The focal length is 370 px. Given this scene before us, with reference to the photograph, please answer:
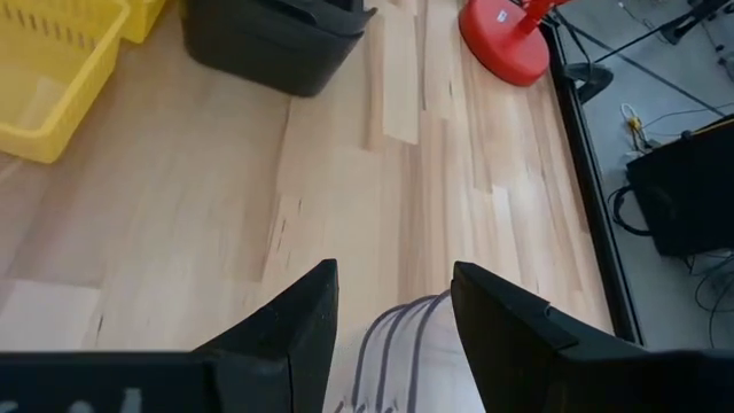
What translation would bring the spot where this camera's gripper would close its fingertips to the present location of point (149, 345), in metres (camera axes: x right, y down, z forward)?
(-0.139, 0.063, 0.111)

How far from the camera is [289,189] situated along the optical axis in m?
0.301

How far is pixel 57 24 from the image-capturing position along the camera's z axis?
0.252 m

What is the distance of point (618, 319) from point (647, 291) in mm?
1853

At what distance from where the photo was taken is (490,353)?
0.082 metres

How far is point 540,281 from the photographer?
38.9 centimetres

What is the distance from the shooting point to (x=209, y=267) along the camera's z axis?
0.251 m

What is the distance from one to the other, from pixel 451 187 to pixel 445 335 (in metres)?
0.148

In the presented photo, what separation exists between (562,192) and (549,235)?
0.259 feet

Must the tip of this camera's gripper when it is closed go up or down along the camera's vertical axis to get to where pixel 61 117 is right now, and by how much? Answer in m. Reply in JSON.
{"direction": "up", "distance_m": 0.068}

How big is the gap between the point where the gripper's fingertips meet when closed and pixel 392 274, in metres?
0.206

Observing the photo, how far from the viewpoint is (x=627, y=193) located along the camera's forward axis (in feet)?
6.970

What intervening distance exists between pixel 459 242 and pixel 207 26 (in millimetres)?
279

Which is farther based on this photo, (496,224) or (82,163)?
(496,224)

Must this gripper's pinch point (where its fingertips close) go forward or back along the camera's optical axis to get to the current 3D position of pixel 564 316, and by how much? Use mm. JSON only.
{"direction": "back", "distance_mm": 38}

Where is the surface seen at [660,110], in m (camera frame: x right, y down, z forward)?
(2.281, -0.761, 2.836)

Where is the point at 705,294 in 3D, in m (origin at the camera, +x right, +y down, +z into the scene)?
(1.919, 0.477, 2.068)

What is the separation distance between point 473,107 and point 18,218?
0.431 meters

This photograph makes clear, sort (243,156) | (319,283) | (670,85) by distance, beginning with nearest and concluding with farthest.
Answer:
1. (319,283)
2. (243,156)
3. (670,85)

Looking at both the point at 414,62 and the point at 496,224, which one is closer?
the point at 496,224

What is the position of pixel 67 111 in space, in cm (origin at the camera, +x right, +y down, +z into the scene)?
(-16.6, -5.5, 20.6)

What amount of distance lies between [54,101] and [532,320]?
31.6 centimetres

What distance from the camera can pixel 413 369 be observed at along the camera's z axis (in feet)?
0.941

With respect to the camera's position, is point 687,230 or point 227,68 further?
point 687,230

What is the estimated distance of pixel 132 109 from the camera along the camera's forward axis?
0.271 metres

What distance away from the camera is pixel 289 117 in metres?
0.328

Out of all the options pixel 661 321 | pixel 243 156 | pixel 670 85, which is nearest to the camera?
pixel 243 156
